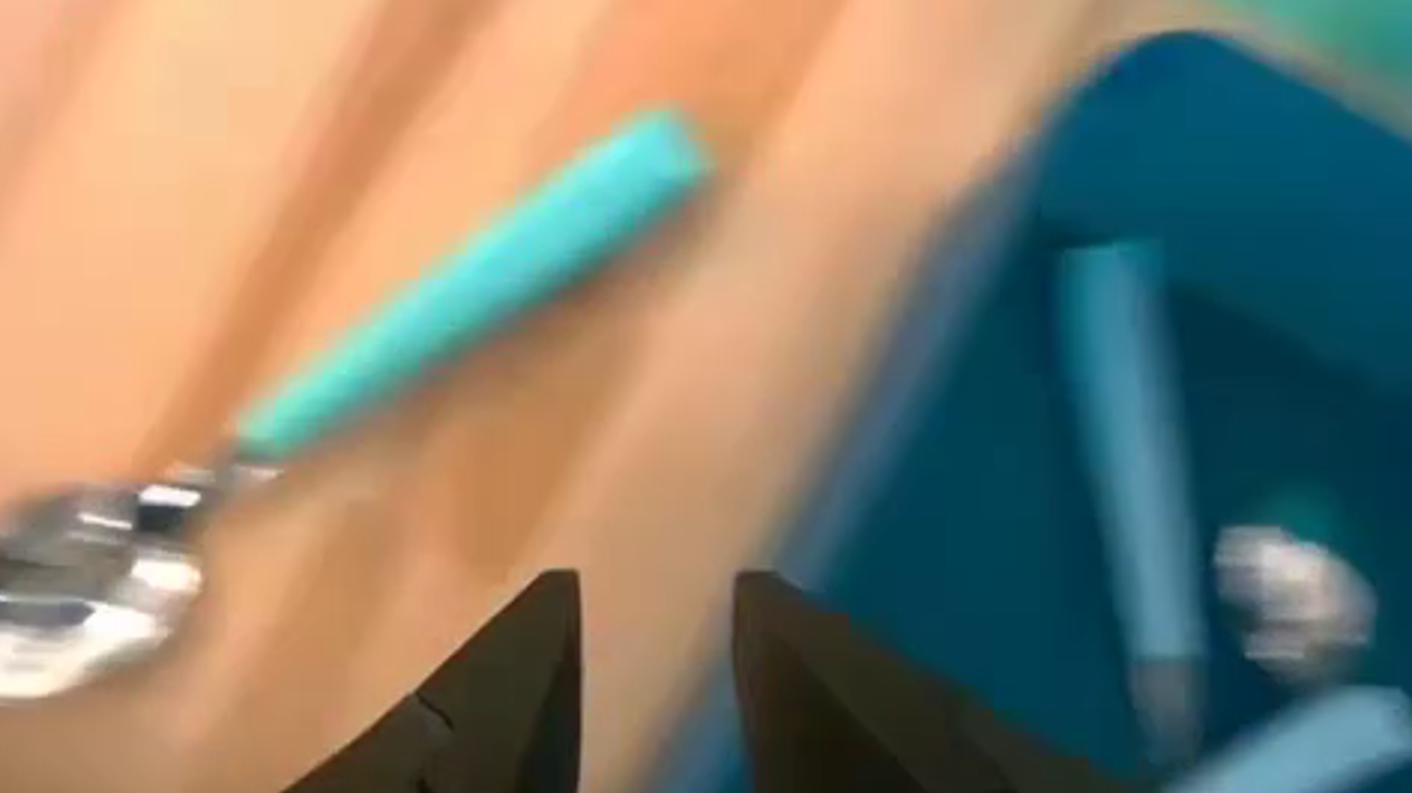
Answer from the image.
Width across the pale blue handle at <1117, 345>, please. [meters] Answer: My estimate is 0.022m.
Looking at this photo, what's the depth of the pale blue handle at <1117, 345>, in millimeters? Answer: It's about 205mm away.
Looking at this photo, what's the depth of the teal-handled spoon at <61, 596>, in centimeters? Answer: It's 20.8cm away.
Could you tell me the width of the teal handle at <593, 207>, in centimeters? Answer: Around 1.8cm, I'd say.
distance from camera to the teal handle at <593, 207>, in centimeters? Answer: 20.3cm from the camera.
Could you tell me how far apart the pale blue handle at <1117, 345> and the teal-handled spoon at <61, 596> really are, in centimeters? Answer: Roughly 23.3cm in a straight line.
